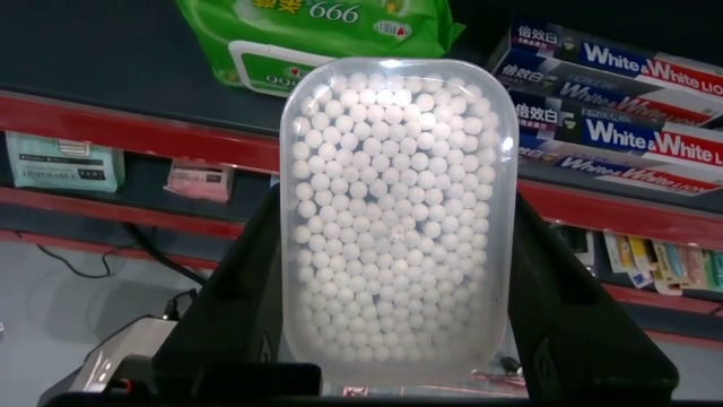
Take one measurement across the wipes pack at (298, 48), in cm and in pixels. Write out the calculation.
Physical size ≈ 19.3 cm
Opposite edges: (201, 48), (449, 48)
Size in the image = 449 - 201 = 248 px
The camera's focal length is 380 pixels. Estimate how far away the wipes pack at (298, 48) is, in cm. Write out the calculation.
Depth = focal length * physical size / size in the image = 380 * 19.3 / 248 = 29.6 cm
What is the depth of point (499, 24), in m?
0.367
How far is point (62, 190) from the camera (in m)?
0.705
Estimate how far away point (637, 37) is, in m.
0.350
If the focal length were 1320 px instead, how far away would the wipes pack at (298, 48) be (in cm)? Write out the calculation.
Depth = focal length * physical size / size in the image = 1320 * 19.3 / 248 = 102.7 cm
